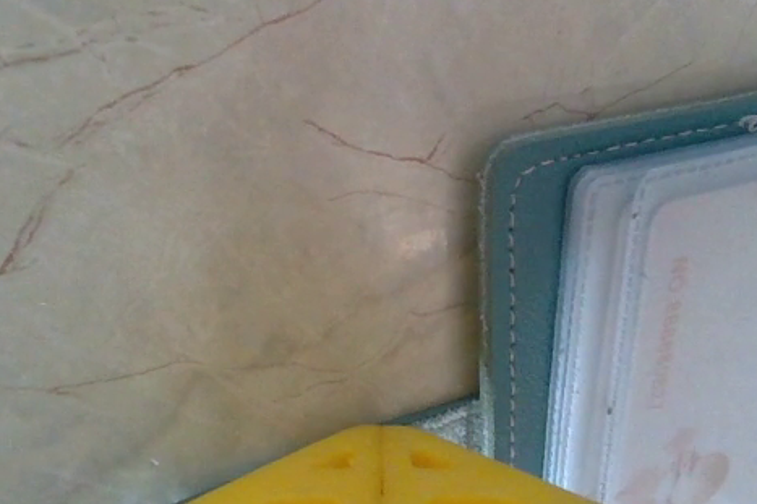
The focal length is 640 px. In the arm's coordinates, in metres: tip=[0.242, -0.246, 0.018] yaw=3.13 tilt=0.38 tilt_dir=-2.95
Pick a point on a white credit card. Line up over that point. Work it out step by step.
White credit card: at (748, 276)
Going straight down, the gripper lands at: (375, 450)
Error right in the picture ≈ 0.055 m
Error up in the picture ≈ 0.025 m
Picture right, in the arm's axes = (cos(yaw), sin(yaw)) = (cos(3.13), sin(3.13)) = (-1.000, 0.012)
Picture up, in the arm's axes = (-sin(yaw), cos(yaw)) = (-0.012, -1.000)
Move = error right × picture right + error up × picture up = 0.055 × (-1.000, 0.012) + 0.025 × (-0.012, -1.000) = (-0.055, -0.024) m
Goal = tip + move = (0.242, -0.246) + (-0.055, -0.024) = (0.187, -0.270) m
Distance to move = √((-0.055)² + (-0.024)²) = 0.060 m
Lined up before the move (within 0.02 m)? 0.060 ≥ 0.02, so no
